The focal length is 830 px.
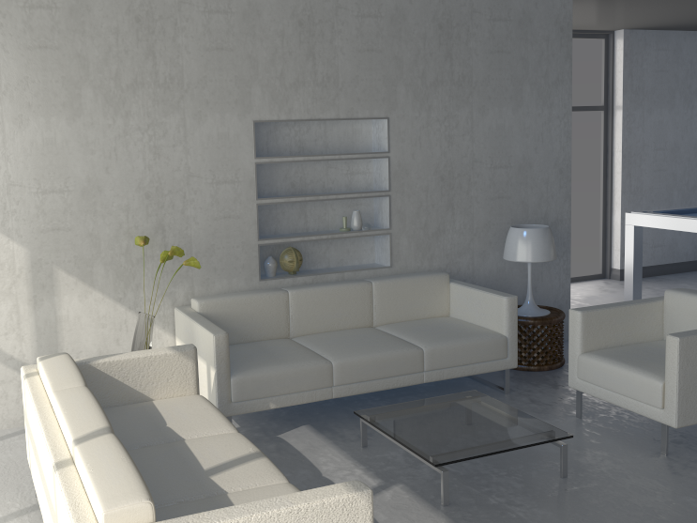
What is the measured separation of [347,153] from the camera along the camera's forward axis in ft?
17.4

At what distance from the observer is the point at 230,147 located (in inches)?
195

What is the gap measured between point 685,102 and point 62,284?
22.2ft

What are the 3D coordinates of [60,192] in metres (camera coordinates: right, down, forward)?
(-1.60, -0.38, 4.55)

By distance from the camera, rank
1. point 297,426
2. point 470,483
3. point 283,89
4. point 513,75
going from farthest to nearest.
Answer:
point 513,75
point 283,89
point 297,426
point 470,483

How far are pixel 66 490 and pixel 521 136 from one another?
14.2ft

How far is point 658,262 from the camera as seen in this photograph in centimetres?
883

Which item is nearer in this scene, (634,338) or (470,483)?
(470,483)

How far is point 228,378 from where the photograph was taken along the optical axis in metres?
4.25

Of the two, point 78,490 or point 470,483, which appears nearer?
point 78,490

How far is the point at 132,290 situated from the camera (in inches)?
189

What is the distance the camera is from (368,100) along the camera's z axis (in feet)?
17.4

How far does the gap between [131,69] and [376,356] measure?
2.12 m

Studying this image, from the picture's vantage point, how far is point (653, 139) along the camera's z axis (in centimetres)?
859

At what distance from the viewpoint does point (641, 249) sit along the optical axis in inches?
287

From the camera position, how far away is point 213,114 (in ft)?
16.0

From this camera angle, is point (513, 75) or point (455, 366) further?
point (513, 75)

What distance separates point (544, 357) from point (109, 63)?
3.27m

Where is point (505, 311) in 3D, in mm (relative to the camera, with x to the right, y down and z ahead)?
(924, 293, 4985)

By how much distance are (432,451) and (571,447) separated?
91 cm

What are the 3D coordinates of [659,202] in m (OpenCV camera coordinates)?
(3.19, -0.61, 8.73)

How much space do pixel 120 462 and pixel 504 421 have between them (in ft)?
7.14

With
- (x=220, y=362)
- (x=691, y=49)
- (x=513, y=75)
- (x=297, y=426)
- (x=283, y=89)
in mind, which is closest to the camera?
(x=220, y=362)
